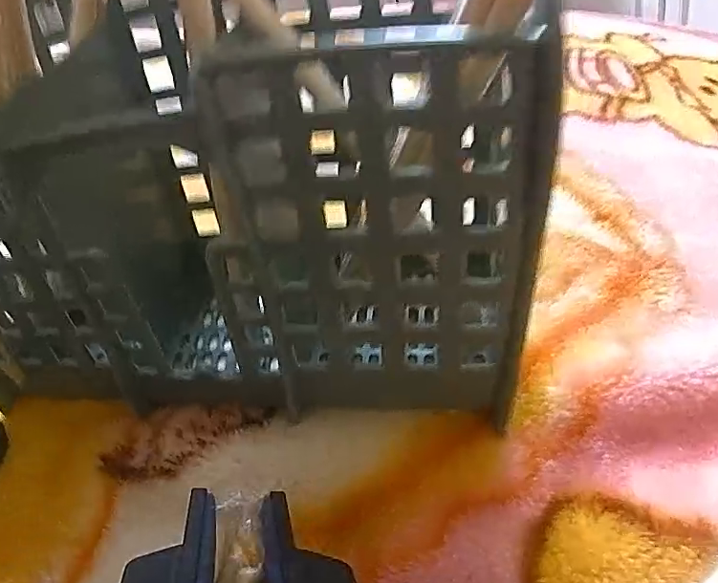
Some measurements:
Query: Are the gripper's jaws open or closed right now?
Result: Partly open.
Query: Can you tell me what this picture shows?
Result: A dark plastic basket with square holes and wooden sticks or handles in it stands on a fuzzy, colourful patterned blanket, with the dark jaws of a gripper in front of it.
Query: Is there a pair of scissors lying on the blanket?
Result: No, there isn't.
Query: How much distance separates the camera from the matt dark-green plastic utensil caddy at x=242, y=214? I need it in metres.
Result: 0.119 m.
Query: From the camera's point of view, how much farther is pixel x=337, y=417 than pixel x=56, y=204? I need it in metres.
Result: by 0.042 m
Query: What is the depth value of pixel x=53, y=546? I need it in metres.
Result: Looks like 0.136 m.
